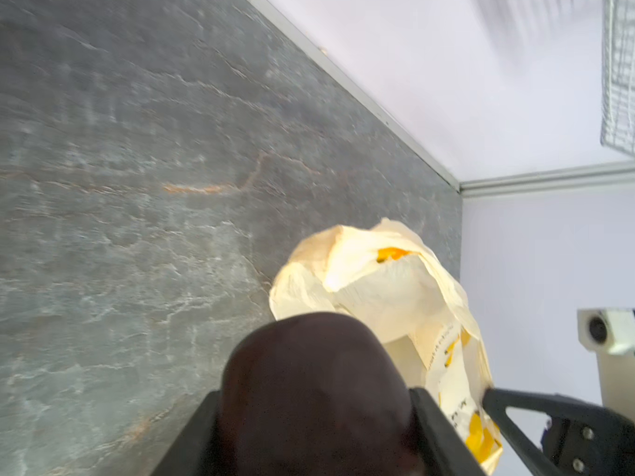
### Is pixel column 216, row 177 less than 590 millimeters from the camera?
Yes.

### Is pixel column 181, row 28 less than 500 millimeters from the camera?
Yes.

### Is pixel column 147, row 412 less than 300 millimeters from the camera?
Yes.

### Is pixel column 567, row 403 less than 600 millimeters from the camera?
Yes.

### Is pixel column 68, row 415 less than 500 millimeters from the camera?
Yes.

